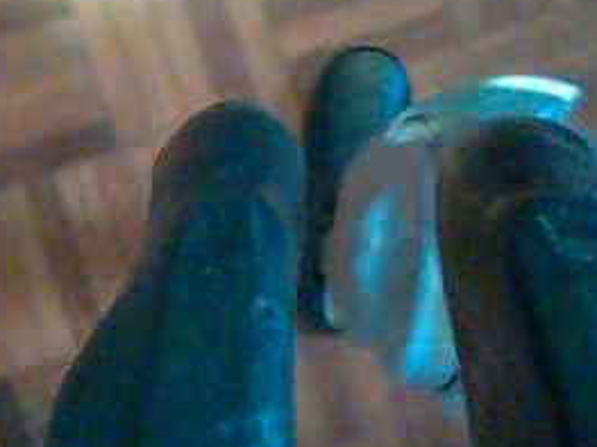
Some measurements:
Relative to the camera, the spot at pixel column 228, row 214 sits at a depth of 0.07 metres.
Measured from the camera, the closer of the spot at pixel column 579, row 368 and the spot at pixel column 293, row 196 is the spot at pixel column 579, row 368.
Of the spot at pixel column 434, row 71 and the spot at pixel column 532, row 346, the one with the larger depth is the spot at pixel column 434, row 71.
